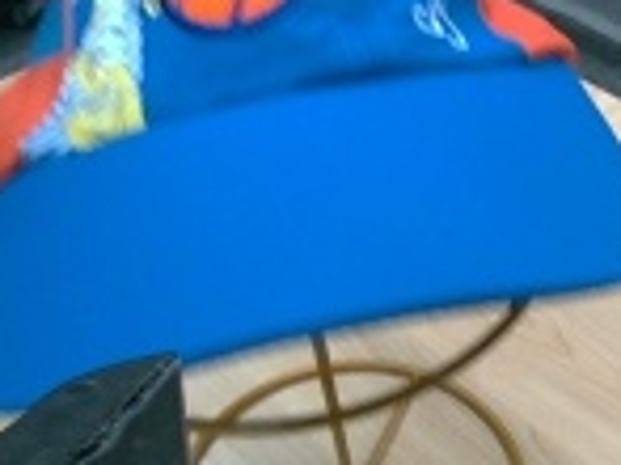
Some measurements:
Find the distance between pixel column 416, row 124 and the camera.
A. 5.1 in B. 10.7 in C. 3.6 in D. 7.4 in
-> D
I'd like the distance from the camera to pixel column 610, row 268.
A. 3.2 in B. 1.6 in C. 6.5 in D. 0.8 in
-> C
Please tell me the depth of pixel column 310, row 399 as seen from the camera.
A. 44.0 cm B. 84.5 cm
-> A
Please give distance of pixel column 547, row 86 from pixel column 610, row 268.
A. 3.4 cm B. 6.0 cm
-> B
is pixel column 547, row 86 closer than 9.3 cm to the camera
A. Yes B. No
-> B
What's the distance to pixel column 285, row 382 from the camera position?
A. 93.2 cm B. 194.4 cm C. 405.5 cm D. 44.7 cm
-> D
